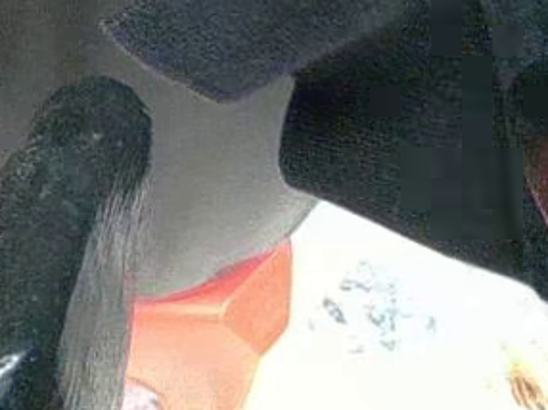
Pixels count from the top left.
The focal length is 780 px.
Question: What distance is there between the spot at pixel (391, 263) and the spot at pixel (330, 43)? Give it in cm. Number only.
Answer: 78.4

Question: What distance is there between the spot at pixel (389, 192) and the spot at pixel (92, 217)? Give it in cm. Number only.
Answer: 9.7

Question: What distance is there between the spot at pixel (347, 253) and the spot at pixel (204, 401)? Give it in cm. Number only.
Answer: 48.8

